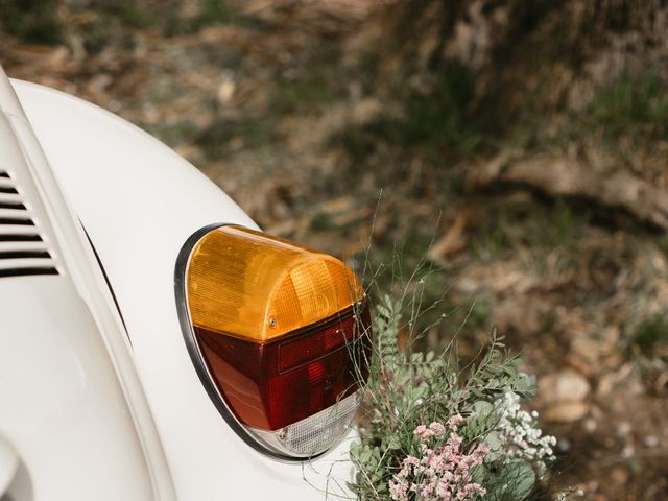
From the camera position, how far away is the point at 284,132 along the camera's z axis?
164 inches

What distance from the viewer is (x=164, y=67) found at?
4.81m

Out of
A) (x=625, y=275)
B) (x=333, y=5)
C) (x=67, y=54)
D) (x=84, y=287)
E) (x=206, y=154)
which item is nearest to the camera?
(x=84, y=287)

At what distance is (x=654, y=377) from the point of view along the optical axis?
2.59m

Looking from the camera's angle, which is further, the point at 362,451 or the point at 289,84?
the point at 289,84

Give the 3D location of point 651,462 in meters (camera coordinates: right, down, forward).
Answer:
(1.06, 0.71, 2.32)

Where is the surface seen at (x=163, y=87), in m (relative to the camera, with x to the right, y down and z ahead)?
(-1.13, -1.08, 4.61)

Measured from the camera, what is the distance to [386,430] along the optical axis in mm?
1331

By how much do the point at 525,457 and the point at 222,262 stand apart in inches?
29.0

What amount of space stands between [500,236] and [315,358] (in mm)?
2026

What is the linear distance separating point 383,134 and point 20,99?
2635mm

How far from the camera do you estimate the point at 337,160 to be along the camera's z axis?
3.89m

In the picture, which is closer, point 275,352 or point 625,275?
point 275,352

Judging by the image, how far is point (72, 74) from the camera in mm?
4551

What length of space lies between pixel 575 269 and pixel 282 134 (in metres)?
1.94

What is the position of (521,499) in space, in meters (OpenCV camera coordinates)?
(0.36, 0.47, 1.32)

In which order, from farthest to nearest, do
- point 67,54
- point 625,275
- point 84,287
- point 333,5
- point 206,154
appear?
point 333,5 > point 67,54 > point 206,154 > point 625,275 > point 84,287

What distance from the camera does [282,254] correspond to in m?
1.28

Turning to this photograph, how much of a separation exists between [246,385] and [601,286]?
2103 mm

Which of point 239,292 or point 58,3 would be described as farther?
point 58,3

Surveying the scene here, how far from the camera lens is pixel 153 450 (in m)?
1.12

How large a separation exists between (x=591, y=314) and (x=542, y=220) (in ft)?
1.75

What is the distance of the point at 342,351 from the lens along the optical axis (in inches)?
52.2
